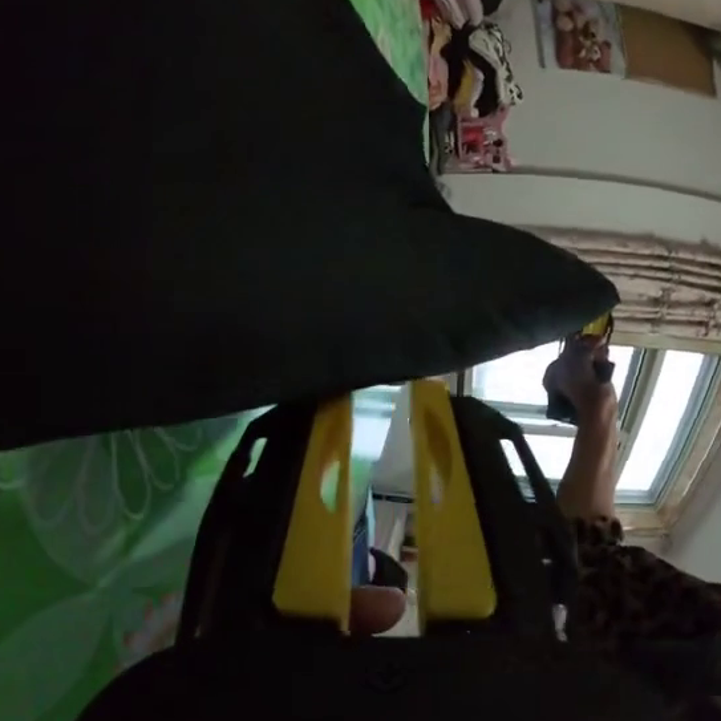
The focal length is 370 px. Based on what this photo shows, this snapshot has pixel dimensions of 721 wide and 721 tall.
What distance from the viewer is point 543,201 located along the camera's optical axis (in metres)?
2.280

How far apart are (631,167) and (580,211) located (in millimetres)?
546

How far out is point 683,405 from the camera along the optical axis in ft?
9.581

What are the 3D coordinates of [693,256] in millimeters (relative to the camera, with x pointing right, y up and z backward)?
(2274, 765, -1891)

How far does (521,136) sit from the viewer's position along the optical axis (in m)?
2.217

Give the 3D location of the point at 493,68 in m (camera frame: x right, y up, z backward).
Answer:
(0.701, 1.602, -1.603)

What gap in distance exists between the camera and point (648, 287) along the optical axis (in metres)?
2.095

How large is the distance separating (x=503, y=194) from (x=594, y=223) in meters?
0.676

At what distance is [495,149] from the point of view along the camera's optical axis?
7.383ft

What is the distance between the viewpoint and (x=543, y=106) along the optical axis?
2067 millimetres

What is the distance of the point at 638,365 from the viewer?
9.700 ft

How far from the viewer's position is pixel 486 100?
1.810m

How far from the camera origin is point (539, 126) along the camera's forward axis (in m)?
2.143

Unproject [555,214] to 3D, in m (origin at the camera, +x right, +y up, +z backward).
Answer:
(1.343, 1.036, -2.287)
